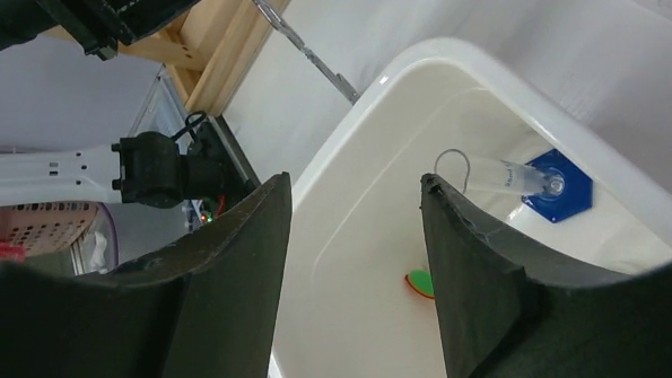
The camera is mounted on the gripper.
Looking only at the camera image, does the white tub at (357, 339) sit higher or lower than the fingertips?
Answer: Lower.
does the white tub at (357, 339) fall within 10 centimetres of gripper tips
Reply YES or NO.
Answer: NO.
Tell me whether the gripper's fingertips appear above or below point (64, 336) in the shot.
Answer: Above.
